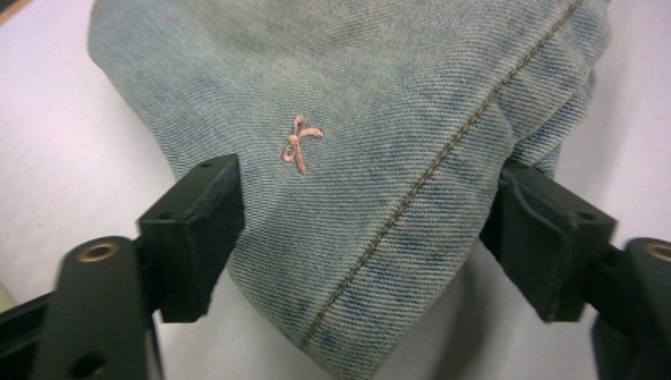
From the lens, the point at column 355, row 300 is about 7.9 centimeters away.
Of the point at column 108, row 125 and the point at column 193, row 193, the more remote from the camera is the point at column 108, row 125.
Measured from the camera, the point at column 97, row 38 is 15.7 centimeters away.
The point at column 328, row 238 appears at a camera distance of 8.9 centimeters.
Comparing how far the point at column 230, row 224 and the point at column 2, row 113 are from the camera, the nearer is the point at column 230, row 224.
